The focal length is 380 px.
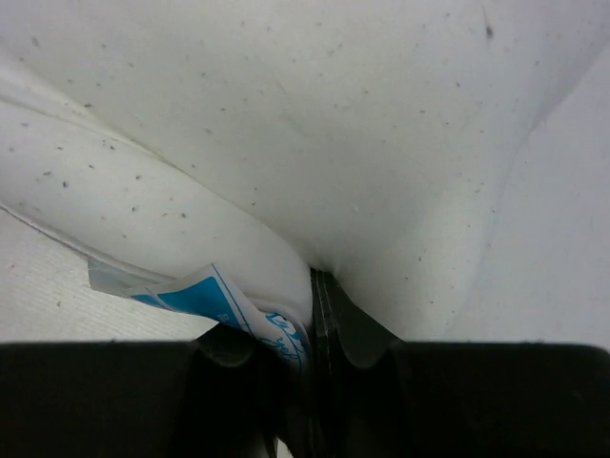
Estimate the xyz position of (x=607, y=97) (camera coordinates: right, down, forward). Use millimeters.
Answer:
(260, -111, 317)

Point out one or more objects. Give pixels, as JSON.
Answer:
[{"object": "blue-and-white tag", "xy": [205, 295]}]

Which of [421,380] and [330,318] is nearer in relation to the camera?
[421,380]

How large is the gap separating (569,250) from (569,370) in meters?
0.35

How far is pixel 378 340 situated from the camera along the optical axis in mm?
77

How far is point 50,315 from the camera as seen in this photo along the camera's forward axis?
24.5cm

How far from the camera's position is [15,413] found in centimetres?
2.8

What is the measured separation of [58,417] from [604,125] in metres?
0.41

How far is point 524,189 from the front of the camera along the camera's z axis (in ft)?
1.00

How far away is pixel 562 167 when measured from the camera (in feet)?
1.02

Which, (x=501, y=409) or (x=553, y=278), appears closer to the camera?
(x=501, y=409)

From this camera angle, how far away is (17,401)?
0.095ft

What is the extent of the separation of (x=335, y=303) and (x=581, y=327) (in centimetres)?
32.2

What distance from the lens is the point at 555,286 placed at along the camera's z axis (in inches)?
12.29

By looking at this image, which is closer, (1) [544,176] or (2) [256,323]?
(2) [256,323]

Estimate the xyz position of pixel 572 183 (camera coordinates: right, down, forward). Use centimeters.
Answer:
(22.7, -3.7, 31.3)

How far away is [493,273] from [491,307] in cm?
2.8

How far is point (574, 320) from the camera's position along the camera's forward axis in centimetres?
31.6
